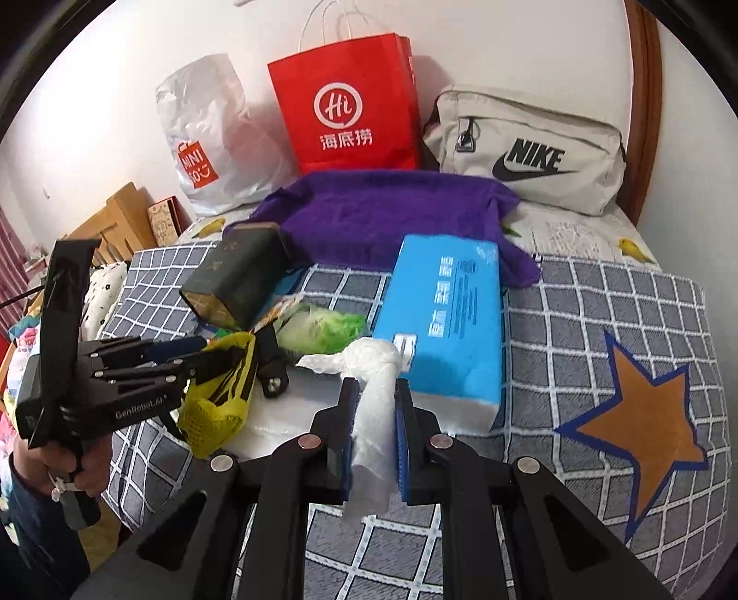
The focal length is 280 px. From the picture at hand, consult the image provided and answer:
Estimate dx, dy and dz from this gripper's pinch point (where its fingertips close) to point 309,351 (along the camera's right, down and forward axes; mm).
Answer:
(-52, -8, 90)

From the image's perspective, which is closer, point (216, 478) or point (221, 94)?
point (216, 478)

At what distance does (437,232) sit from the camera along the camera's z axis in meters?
0.339

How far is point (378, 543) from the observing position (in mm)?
141

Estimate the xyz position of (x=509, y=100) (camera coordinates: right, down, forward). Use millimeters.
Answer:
(209, -333, 312)

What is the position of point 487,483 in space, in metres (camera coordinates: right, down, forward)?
(0.031, 0.046, 0.063)

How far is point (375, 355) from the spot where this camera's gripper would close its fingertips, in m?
0.018

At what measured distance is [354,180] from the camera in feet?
1.474

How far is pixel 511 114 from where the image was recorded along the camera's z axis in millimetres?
318

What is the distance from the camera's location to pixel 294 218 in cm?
42.5

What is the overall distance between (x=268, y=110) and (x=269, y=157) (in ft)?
0.565

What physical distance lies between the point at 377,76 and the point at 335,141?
0.144m

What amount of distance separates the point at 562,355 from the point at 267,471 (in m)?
0.243

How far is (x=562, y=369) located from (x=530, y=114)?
0.381 m

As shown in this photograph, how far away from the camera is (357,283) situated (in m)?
0.306

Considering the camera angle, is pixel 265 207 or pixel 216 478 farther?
pixel 265 207

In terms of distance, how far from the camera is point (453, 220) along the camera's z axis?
35.2 cm

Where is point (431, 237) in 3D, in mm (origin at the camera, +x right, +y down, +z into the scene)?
(52, -70, 248)

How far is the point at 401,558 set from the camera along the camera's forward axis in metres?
0.130

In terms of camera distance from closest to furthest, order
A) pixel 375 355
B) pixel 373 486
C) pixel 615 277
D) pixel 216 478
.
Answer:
pixel 216 478 < pixel 373 486 < pixel 375 355 < pixel 615 277

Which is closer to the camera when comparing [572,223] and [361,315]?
[361,315]

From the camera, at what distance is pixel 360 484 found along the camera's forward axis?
3.05 inches

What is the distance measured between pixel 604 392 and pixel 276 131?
0.719 meters

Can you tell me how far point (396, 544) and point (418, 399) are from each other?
0.102 meters

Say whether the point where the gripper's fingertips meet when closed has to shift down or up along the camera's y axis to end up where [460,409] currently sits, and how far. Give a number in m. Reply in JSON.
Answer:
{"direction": "down", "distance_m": 0.020}

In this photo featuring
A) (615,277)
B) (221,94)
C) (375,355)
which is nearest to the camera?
(375,355)

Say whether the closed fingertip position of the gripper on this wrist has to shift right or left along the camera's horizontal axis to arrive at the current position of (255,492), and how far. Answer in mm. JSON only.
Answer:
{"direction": "left", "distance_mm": 34}
